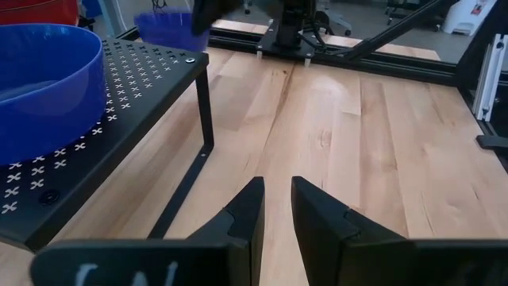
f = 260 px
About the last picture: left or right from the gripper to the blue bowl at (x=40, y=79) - Left
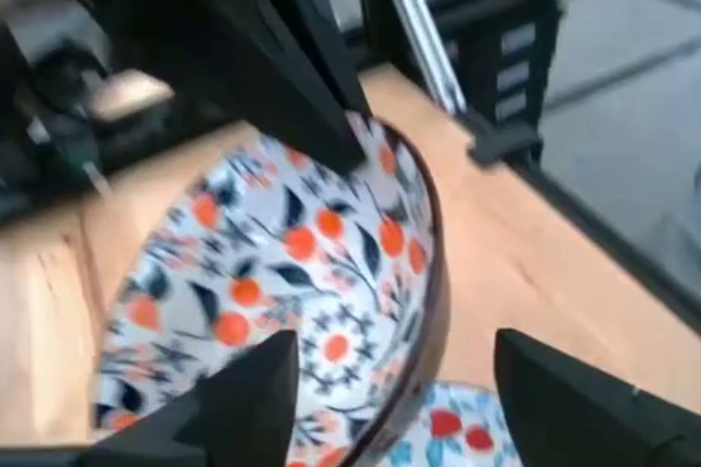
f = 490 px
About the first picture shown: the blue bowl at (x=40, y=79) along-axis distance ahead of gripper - 0.119 m
